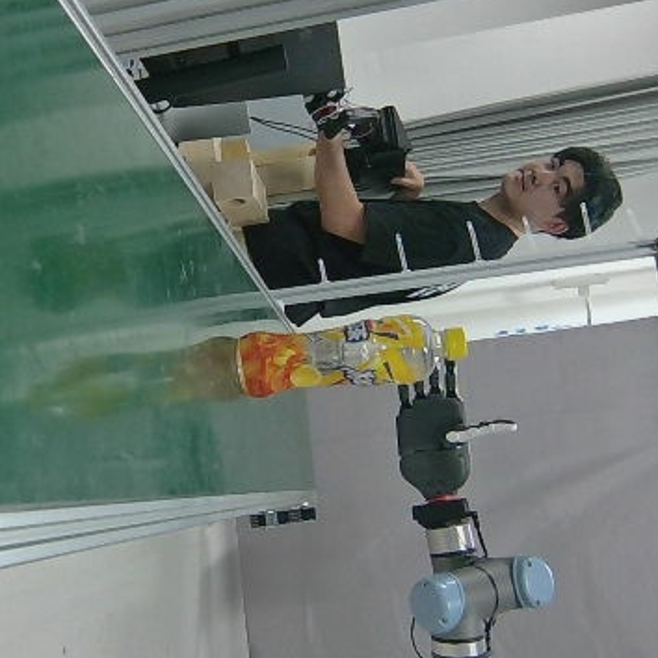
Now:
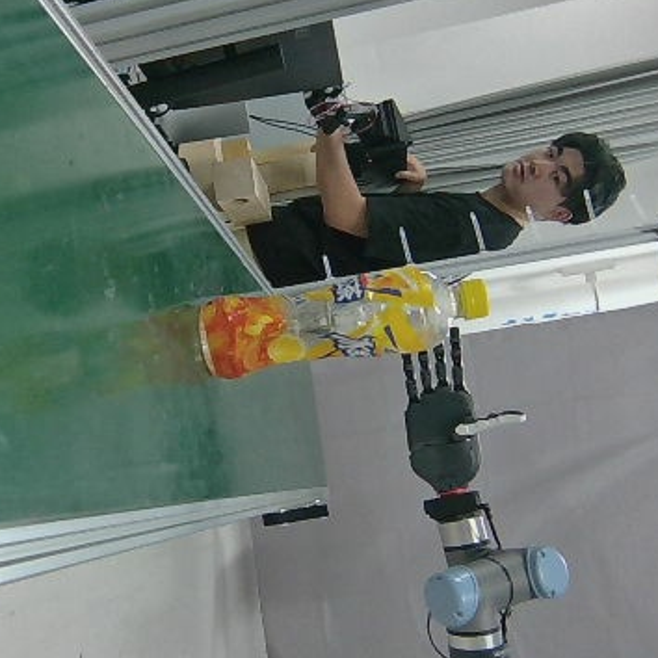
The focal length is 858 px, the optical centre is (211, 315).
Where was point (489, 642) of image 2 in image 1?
[473, 649]
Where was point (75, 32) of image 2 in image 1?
[86, 24]
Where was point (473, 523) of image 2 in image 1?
[460, 530]
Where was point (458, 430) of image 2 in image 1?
[448, 437]
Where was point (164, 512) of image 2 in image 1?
[155, 506]
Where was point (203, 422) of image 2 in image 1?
[196, 419]
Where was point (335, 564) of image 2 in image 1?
[320, 567]
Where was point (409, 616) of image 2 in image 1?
[393, 622]
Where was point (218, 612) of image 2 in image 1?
[202, 612]
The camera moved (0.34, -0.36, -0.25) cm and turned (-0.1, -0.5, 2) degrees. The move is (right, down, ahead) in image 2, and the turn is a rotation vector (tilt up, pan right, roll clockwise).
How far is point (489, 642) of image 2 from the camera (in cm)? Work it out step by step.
Same point in image 1: (473, 649)
Lens distortion: small
Corrected for the turn = (473, 649) rotated by (0.1, 0.5, -2) degrees = (493, 639)
Shift in x = 493 - 489 = 4 px, too small to triangulate
Estimated depth: about 117.5 cm
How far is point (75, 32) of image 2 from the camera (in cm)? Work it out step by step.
Same point in image 1: (86, 24)
Lens distortion: small
Corrected for the turn = (86, 24) rotated by (0.1, 0.5, -2) degrees = (83, 27)
Shift in x = 83 - 75 = 8 px, too small to triangulate
Estimated depth: about 43.2 cm
